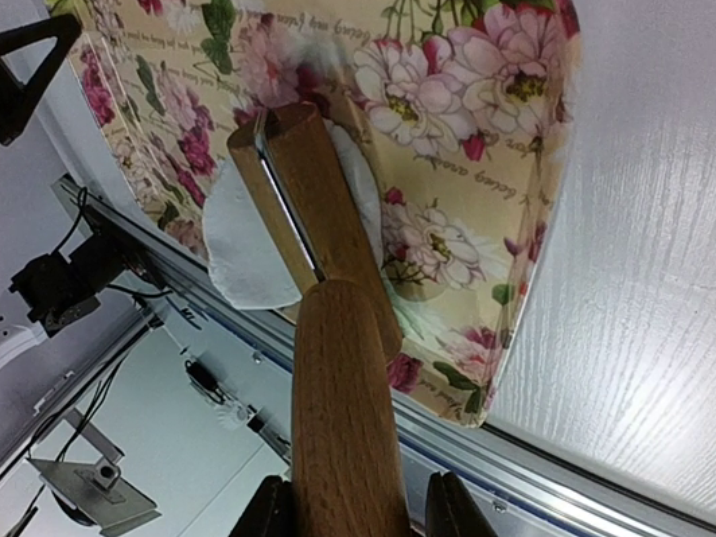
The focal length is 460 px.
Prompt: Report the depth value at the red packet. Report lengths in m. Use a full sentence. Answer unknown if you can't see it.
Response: unknown

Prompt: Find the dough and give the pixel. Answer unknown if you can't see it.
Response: (244, 246)

